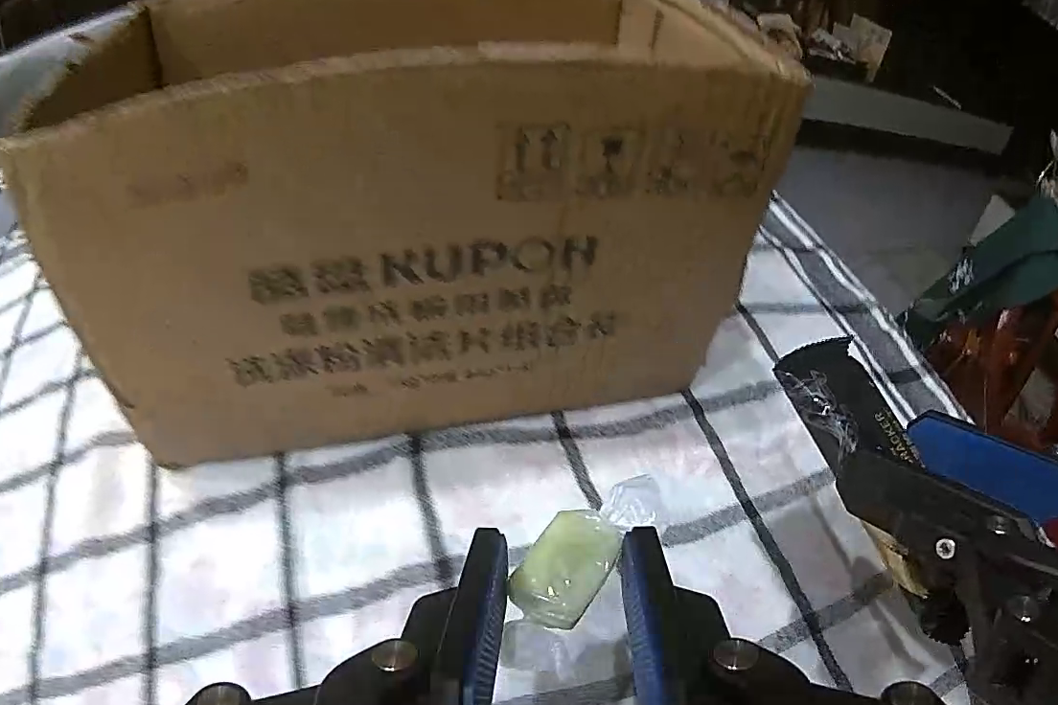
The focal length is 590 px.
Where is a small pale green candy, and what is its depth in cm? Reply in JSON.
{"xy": [572, 556], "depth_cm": 12.1}
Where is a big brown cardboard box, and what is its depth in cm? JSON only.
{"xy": [359, 201], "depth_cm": 13.7}
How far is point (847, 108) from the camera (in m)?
2.037
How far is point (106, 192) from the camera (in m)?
0.107
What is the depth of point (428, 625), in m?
0.090
